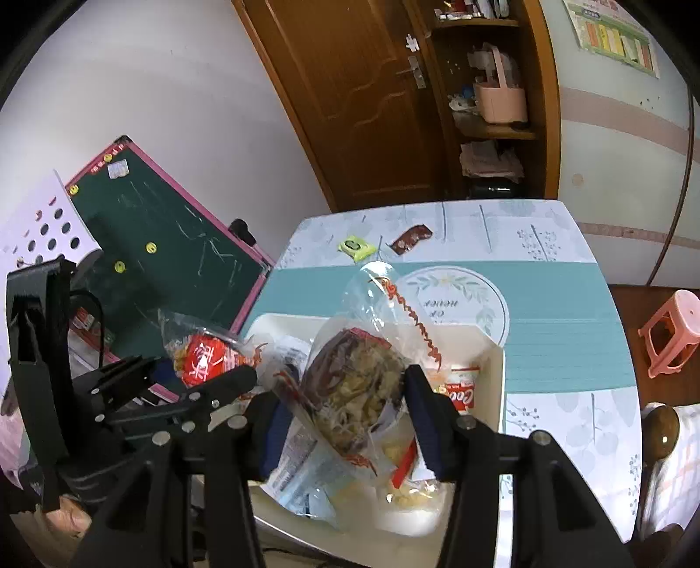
Can you tell me which is farther away, the point at (172,300) or the point at (526,223)?
the point at (172,300)
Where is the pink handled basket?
It is on a shelf of the wooden unit next to the door.
Along the viewing direction, how far away is the point at (519,330)?
12.1 inches
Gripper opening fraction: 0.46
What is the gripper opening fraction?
The gripper opening fraction is 0.46.
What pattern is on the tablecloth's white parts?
Plant sprigs and leaves
Does the camera see the point at (465,349) at a greater distance than the point at (488,267)? Return a boolean.
false
Could you estimate how far the brown bag at pixel (355,385) is from the camera?
3.8 inches
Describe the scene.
A black gripper holds a clear plastic packet of brownish food above a white bin of packaged items on a table. Two small wrapped items lie farther back on the tablecloth. Around the table are a green chalkboard, a brown wooden door, open shelves and a pink stool.
